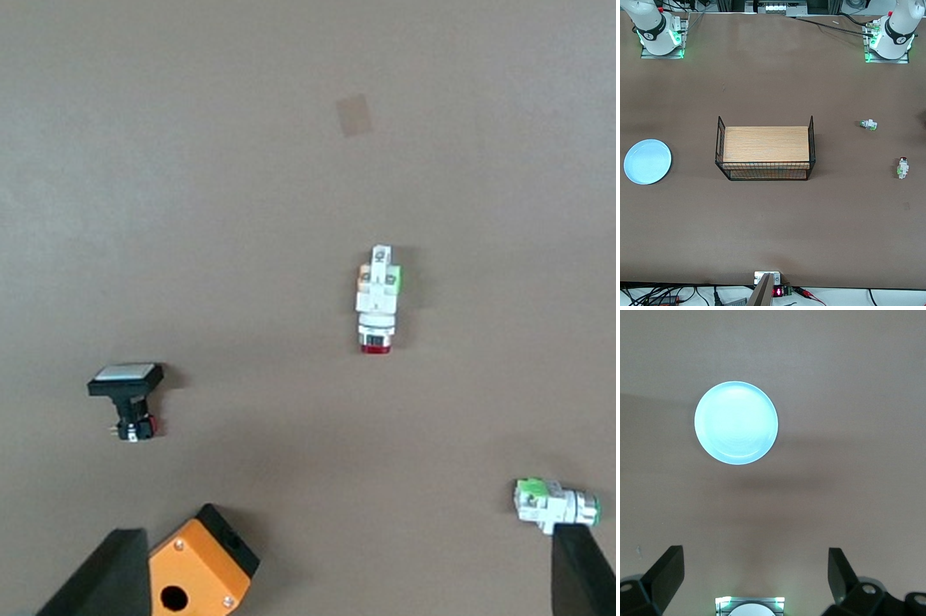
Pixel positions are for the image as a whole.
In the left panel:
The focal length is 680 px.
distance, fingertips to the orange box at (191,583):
41.3 cm
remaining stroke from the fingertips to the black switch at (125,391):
36.7 cm
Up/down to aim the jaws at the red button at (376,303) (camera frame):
up
